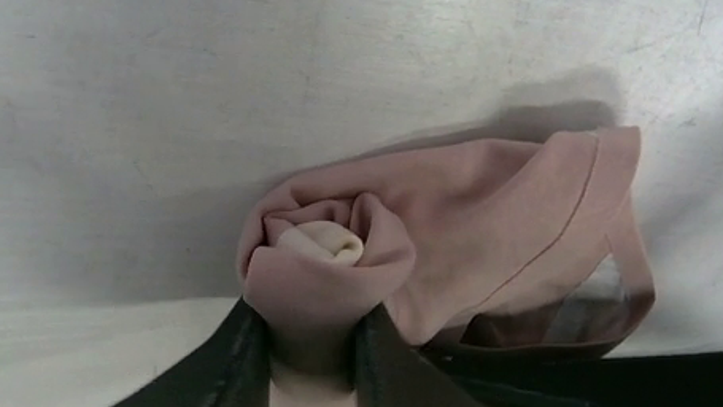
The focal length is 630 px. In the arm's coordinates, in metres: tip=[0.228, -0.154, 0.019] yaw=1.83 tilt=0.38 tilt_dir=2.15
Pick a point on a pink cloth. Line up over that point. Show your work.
Pink cloth: at (482, 231)
Spot straight below the gripper: (318, 301)
Gap right in the picture ≈ 0.039 m
Gap up in the picture ≈ 0.014 m
Picture right, in the arm's axes = (cos(yaw), sin(yaw)) = (cos(1.83), sin(1.83)) = (-0.256, 0.967)
Picture up, in the arm's axes = (-sin(yaw), cos(yaw)) = (-0.967, -0.256)
Move = gap right · picture right + gap up · picture up = 0.039 · (-0.256, 0.967) + 0.014 · (-0.967, -0.256) = (-0.024, 0.034) m
Goal = tip + move = (0.228, -0.154) + (-0.024, 0.034) = (0.204, -0.120) m
Length of the move = √((-0.024)² + 0.034²) = 0.042 m
Lined up to begin with (within 0.02 m)? 0.042 ≥ 0.02, so no
